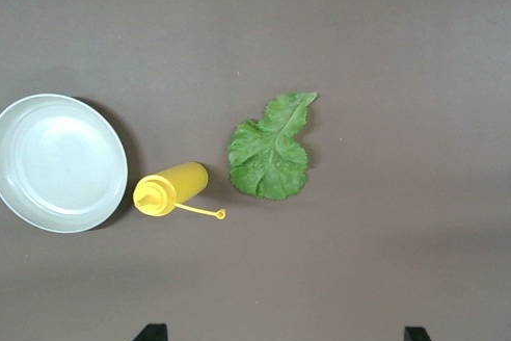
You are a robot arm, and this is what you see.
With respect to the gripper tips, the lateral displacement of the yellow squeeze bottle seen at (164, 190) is 15.5 cm to the left.
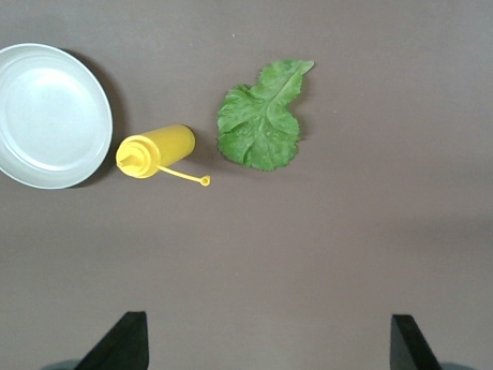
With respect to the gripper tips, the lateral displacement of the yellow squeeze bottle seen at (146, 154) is 15.0 cm to the left.
